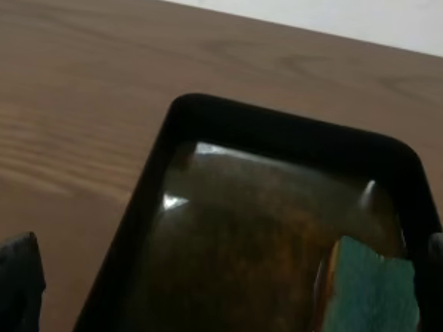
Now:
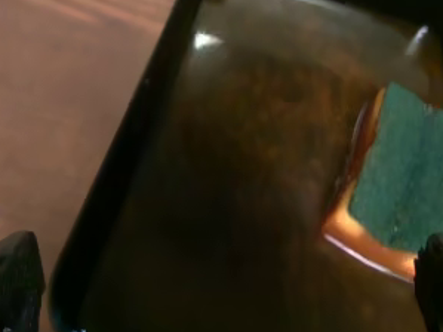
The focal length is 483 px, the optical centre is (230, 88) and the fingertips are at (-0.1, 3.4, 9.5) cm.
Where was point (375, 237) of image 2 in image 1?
out of view
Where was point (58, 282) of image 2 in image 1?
out of view
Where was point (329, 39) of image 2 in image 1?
[287, 197]
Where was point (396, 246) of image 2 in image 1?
out of view
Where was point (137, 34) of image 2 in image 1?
[107, 204]
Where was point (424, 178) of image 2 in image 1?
[384, 328]
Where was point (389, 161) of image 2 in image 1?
[349, 314]
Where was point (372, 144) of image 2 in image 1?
[331, 298]
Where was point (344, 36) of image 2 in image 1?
[300, 194]
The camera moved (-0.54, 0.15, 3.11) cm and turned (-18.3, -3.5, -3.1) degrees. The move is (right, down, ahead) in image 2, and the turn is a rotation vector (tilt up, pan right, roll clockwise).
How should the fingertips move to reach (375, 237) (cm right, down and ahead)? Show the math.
In image 1: out of view, so can't triangulate
Depth by eye ~ 21.2 cm
Right of the camera = (x - centre x) * depth / focal length = (375 - 230) * 21.2 / 483 = 6.4 cm
Down from the camera = (y - centre y) * depth / focal length = (237 - 88) * 21.2 / 483 = 6.5 cm
From the fingertips = (right, down, depth) - fingertips = (6.4, 6.5, 21.2) - (-0.1, 3.4, 9.5) = (6.5, 3.1, 11.7) cm
Would the fingertips close on that exact spot? no
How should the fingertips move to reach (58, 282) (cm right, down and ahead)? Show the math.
In image 1: out of view, so can't triangulate
Depth by eye ~ 17.6 cm
Right of the camera = (x - centre x) * depth / focal length = (58 - 230) * 17.6 / 483 = -6.3 cm
Down from the camera = (y - centre y) * depth / focal length = (282 - 88) * 17.6 / 483 = 7.1 cm
From the fingertips = (right, down, depth) - fingertips = (-6.3, 7.1, 17.6) - (-0.1, 3.4, 9.5) = (-6.2, 3.7, 8.1) cm
Would the fingertips close on that exact spot? no
